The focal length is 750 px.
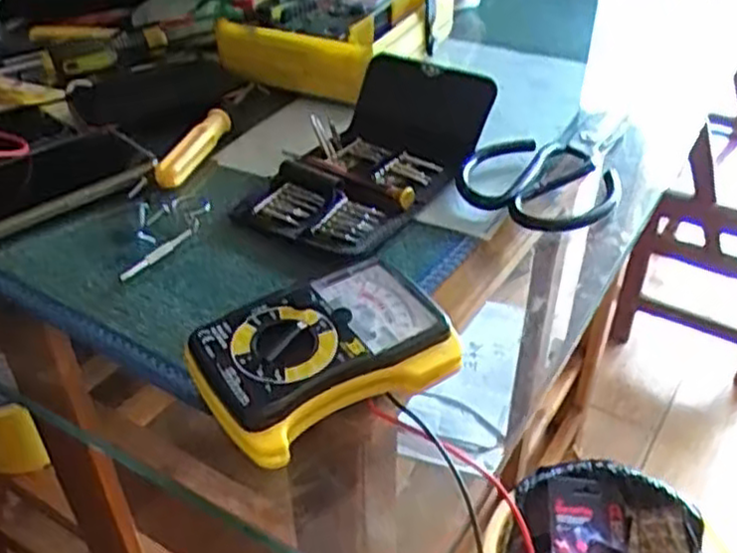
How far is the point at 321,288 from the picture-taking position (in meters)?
0.378

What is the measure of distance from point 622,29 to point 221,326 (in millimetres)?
1046

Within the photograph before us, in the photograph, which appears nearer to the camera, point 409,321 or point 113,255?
point 409,321

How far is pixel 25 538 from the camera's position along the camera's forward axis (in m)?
1.019

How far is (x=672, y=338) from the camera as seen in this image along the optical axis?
1321 mm

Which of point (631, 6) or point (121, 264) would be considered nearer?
point (121, 264)

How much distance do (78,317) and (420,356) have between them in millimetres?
194

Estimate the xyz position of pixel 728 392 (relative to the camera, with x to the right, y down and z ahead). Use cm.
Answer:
(61.5, 19.8, 127.2)

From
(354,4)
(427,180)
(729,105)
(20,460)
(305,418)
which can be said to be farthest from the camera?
(729,105)

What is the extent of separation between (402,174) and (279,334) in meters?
0.202

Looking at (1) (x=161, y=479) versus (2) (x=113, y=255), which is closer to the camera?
(2) (x=113, y=255)

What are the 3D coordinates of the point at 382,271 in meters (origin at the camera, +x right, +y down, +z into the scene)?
(0.007, -0.003, 0.381)

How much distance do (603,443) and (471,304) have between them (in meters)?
0.891

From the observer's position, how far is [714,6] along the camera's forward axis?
122.5cm

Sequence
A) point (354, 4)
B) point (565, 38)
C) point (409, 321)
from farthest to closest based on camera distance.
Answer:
1. point (565, 38)
2. point (354, 4)
3. point (409, 321)

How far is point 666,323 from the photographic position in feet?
4.390

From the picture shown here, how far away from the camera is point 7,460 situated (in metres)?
0.913

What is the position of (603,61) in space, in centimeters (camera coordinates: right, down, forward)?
(37.6, -34.5, 119.9)

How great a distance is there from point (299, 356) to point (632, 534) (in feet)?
2.265

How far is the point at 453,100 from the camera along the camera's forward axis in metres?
0.530

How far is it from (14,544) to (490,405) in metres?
0.700

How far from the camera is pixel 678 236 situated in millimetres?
1485

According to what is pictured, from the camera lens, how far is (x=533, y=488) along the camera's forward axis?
0.853 m
